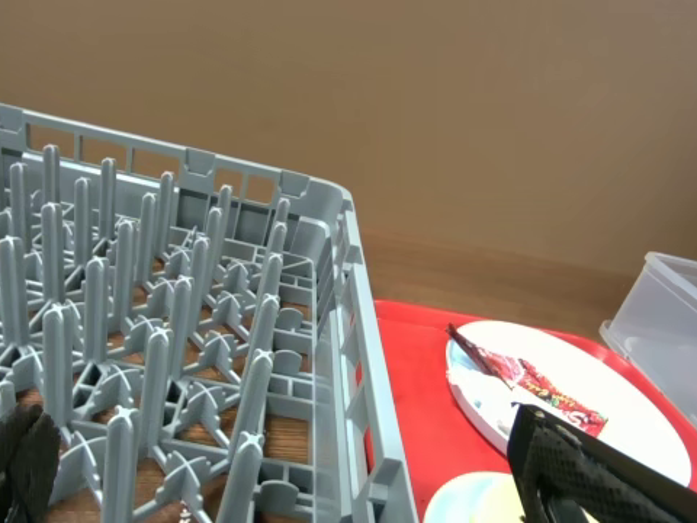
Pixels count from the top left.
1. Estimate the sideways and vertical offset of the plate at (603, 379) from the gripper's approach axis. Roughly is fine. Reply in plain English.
It's 29 centimeters to the right and 20 centimeters down.
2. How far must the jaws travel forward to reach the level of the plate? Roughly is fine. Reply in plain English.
Looks like 26 centimeters.
